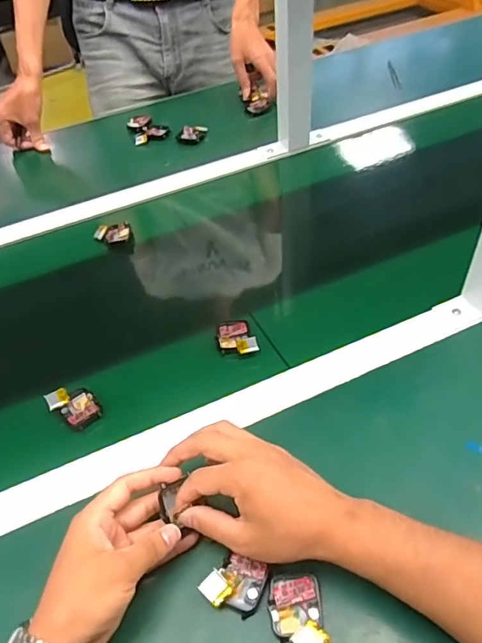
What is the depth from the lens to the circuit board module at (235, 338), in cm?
56.3
